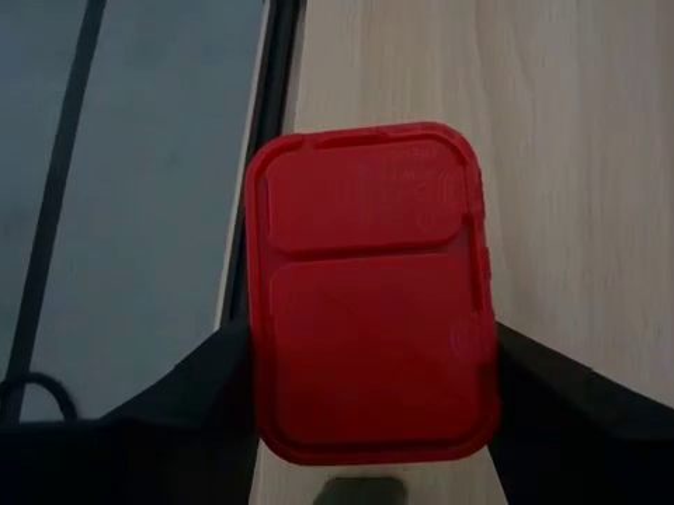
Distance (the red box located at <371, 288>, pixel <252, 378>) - 2.6 centimeters
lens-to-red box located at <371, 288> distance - 8.3 centimeters
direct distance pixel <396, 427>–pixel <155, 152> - 134.5 centimeters
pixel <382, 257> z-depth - 8.3 centimeters
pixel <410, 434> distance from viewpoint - 7.8 centimeters
